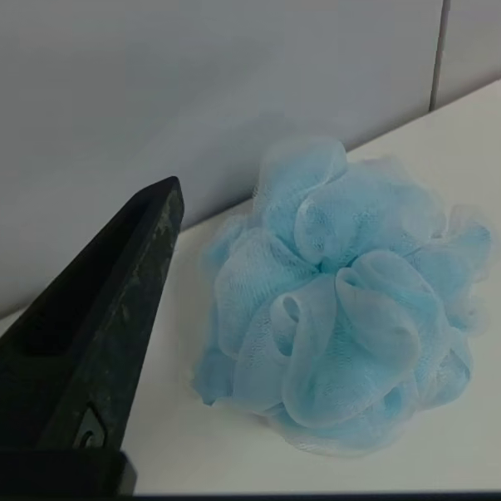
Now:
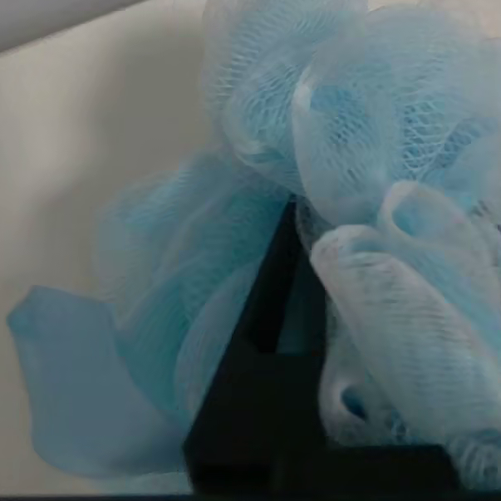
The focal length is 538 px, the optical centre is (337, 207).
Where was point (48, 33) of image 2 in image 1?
[223, 214]
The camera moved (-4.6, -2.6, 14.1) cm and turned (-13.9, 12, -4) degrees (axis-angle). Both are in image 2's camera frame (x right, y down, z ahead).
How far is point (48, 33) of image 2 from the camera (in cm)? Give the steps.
Same point in image 1: (223, 214)
Lens distortion: small
Without the rotation = (223, 214) rotated by (13.9, -12, 4) degrees = (97, 63)
Parallax in x = 97 - 48 = 49 px
Pixels from centre = 97 - 337 = -240 px
Depth = (focal length × move right - pixels from centre × move ahead) / parallax = (538 × (-4.6) - (-240) × 14.1) / 49 = (-2474.8 - (-3384)) / 49 = 909.2 / 49 = 18.6 cm
